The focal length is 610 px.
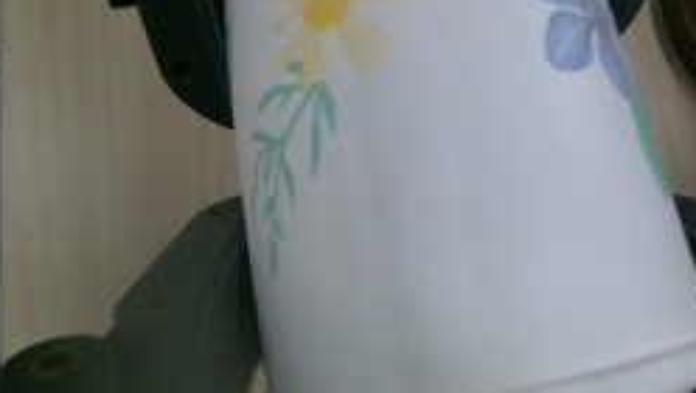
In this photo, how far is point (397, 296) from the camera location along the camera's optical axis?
0.168 ft

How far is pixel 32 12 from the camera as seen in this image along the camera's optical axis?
0.612 feet

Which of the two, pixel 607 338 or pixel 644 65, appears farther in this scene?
pixel 644 65

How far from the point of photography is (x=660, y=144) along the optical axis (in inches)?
7.35

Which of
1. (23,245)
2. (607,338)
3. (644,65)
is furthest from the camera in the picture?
(644,65)

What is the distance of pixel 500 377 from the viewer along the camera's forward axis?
0.048 metres

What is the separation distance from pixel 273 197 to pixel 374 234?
0.52 inches

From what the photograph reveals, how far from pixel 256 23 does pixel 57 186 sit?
13.0 cm

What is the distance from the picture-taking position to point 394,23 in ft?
0.184

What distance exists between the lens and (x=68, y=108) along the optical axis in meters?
0.180

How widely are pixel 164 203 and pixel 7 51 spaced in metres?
0.064

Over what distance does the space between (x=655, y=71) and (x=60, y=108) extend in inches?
7.22

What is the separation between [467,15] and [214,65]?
4.1cm

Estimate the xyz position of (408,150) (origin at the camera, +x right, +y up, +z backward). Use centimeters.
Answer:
(0.5, 0.4, -5.3)

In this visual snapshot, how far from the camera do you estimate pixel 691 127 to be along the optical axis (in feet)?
0.618

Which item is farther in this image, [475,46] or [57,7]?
[57,7]

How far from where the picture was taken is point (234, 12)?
73 mm

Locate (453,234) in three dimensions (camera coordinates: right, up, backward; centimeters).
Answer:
(0.9, -0.3, -5.1)

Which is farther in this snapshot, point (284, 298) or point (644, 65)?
point (644, 65)

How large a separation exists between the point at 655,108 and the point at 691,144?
0.016 meters

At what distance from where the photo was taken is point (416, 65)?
55 mm

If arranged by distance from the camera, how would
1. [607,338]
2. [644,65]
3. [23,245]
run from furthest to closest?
[644,65] → [23,245] → [607,338]

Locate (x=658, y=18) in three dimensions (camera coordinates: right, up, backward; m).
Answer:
(0.105, 0.060, -0.197)
